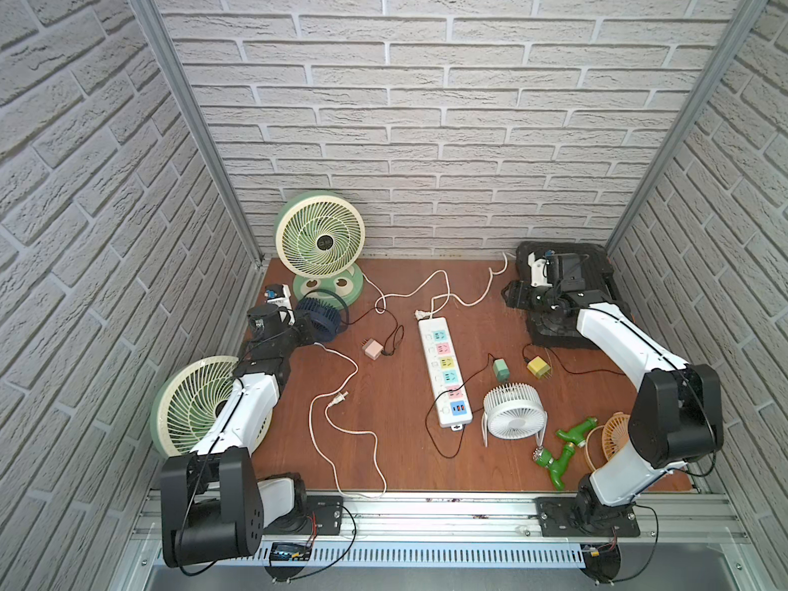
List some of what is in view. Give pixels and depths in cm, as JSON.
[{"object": "white small desk fan", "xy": [512, 411], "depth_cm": 77.2}, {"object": "small black controller box", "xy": [280, 551], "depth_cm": 73.4}, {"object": "black round connector box", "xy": [602, 561], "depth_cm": 70.9}]
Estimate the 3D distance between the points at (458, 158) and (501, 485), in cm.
81.3
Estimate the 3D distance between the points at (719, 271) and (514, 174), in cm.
53.2
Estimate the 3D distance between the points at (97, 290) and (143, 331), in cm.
14.5
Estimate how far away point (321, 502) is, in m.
0.768
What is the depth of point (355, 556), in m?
0.718
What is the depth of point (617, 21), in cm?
75.0
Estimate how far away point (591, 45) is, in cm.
78.3
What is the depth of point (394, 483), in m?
0.796
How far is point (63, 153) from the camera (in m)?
0.561
